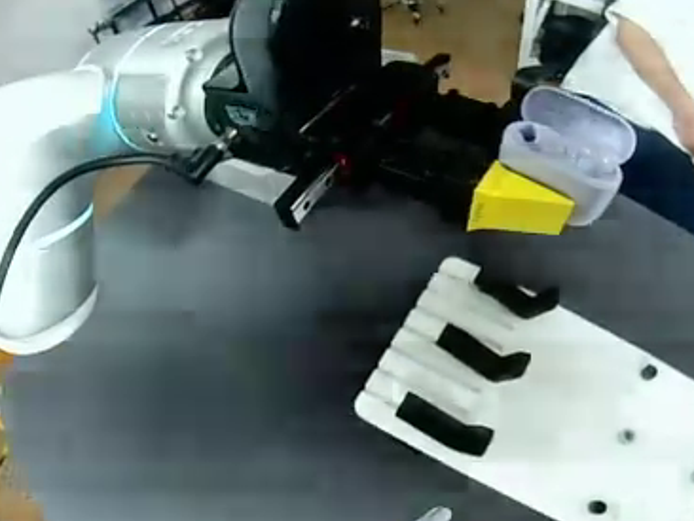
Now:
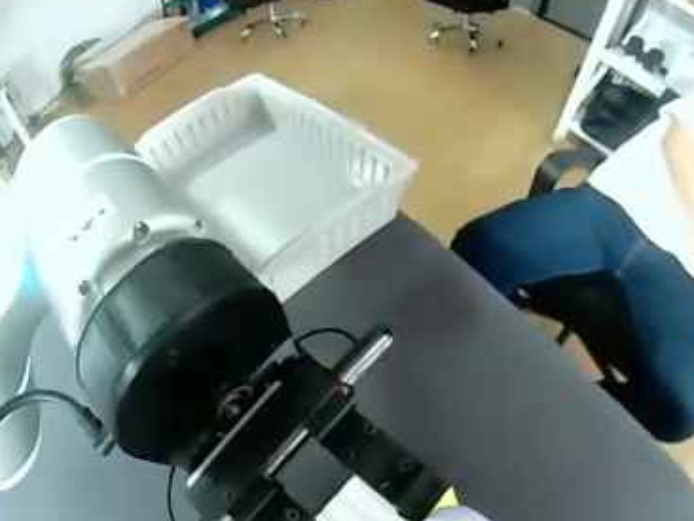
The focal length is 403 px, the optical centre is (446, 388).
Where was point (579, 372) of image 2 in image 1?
hidden
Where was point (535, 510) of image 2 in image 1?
[608, 295]
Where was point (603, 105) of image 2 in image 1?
[554, 36]
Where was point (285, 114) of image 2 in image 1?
hidden
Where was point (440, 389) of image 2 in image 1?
hidden
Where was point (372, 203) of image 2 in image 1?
hidden
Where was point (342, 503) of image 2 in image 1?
[420, 314]
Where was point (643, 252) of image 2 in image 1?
hidden
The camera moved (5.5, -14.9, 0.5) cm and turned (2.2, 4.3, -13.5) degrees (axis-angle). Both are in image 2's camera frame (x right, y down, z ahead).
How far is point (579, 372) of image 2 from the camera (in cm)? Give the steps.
Same point in image 1: hidden, so can't triangulate
Estimated depth ≈ 39.8 cm
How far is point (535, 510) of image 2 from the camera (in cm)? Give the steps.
Same point in image 1: (608, 295)
Lens distortion: too large to triangulate
Estimated depth ≈ 34.7 cm
